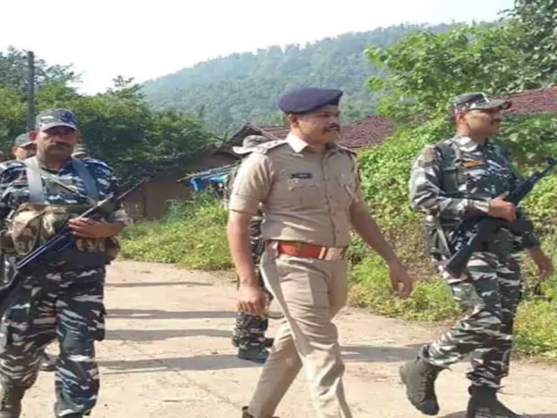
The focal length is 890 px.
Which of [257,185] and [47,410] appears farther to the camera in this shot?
[47,410]

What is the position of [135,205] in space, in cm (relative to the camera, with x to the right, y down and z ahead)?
(-447, -12, 2766)

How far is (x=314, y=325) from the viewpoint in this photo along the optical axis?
4.03 m

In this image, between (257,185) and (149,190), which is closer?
(257,185)

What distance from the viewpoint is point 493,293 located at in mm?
4762

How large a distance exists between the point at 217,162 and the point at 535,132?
1739 centimetres

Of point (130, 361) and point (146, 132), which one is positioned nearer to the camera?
point (130, 361)

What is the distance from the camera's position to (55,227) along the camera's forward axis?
4400mm

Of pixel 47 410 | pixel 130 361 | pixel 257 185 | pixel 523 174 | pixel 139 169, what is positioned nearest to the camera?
pixel 257 185

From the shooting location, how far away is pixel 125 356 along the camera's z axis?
22.9 ft

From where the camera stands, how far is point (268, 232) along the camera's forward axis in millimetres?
4222

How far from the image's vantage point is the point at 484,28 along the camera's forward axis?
15179mm

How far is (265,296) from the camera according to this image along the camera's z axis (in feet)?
13.4

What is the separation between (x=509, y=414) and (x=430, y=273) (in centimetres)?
532

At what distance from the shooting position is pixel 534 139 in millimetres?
11589

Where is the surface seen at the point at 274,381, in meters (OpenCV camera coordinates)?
(-0.02, 0.85, 4.36)

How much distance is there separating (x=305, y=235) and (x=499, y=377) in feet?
4.80

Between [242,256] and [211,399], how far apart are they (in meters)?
1.72

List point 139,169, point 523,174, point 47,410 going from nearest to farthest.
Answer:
point 47,410 → point 523,174 → point 139,169

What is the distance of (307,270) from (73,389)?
4.17ft

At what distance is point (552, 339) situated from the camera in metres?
6.93

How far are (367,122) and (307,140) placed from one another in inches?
984

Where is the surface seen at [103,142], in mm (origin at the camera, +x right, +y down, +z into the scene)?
(-5548, -2107, 28050)
